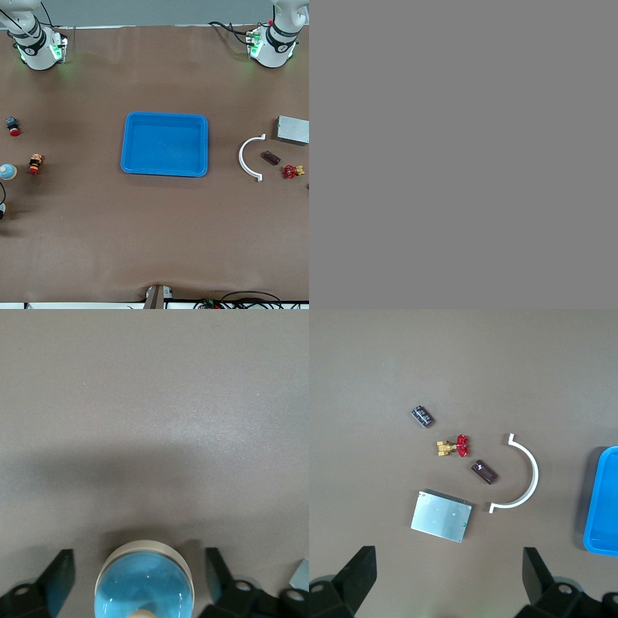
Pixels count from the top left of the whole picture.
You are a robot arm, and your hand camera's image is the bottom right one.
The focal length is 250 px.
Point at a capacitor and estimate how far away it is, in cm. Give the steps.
Location: (423, 416)
Edges: (414, 408), (430, 424)
Size in pixels = √((430 − 414)² + (424 − 408)²) = 23 px
True size ≈ 5.1 cm
Distance = focal length × true size / size in pixels = 250 × 5.1 / 23 = 55.4 cm
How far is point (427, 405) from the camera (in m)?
0.600
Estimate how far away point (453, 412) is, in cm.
59.9
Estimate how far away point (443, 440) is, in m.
0.611
